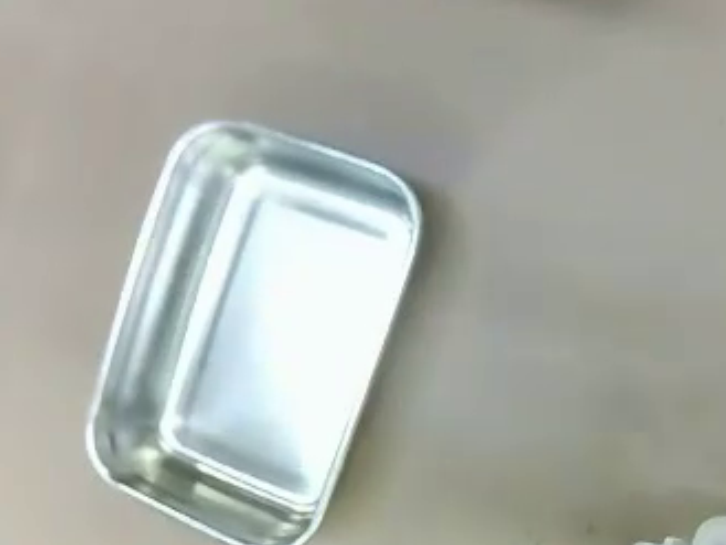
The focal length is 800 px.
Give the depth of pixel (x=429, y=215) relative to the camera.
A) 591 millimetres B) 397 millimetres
B
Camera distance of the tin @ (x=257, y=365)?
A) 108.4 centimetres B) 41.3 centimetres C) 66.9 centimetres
B
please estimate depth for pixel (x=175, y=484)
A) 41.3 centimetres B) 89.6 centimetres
A
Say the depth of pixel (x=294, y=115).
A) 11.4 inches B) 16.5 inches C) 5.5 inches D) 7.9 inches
B
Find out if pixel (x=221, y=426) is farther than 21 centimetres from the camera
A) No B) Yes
B
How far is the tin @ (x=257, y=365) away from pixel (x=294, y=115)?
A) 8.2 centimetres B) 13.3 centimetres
B
